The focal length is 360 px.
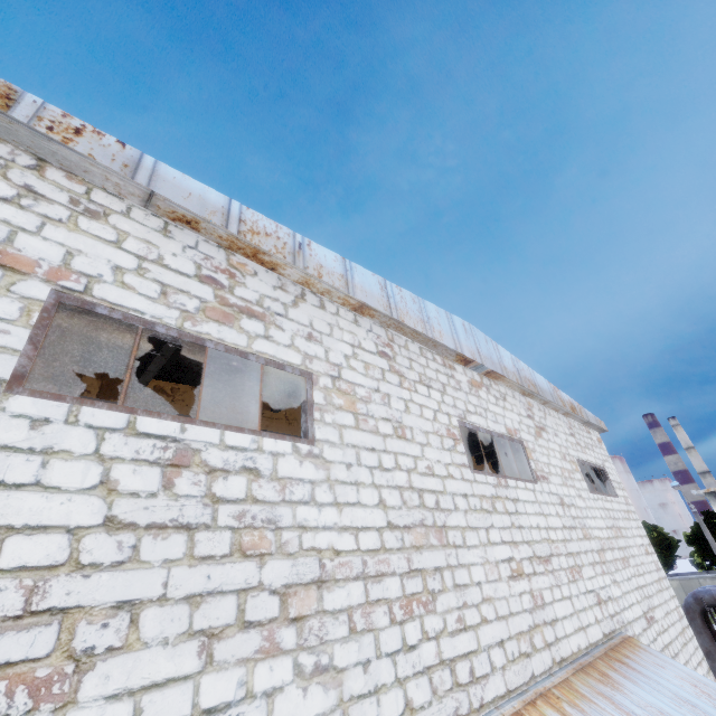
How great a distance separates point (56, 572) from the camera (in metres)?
2.45

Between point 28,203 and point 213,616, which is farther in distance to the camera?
point 28,203

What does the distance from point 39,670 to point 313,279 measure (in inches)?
190

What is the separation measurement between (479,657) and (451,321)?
6125mm

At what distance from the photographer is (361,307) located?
20.7ft

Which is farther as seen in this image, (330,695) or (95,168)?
(95,168)

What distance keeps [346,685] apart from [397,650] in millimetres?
772

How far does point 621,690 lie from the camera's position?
5.59 meters

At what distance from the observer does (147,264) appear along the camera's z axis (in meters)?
4.00

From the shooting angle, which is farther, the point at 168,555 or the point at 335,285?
the point at 335,285

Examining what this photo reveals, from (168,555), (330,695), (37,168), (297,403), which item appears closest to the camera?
(168,555)

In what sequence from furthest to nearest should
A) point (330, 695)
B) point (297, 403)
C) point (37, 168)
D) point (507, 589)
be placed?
point (297, 403) → point (507, 589) → point (37, 168) → point (330, 695)

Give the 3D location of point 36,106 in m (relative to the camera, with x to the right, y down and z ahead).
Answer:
(-3.25, -2.54, 3.62)

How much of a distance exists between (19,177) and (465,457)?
721cm

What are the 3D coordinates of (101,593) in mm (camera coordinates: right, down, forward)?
(-1828, 1677, 2549)

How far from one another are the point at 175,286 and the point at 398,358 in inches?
156

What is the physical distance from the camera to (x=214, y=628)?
2904 mm

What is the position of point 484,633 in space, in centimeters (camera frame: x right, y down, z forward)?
(176, 382, 495)

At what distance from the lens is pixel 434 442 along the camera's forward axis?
246 inches

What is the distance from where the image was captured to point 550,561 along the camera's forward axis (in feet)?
23.4

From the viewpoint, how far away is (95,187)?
158 inches

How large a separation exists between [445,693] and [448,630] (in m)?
0.60

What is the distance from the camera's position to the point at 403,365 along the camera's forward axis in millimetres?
6703
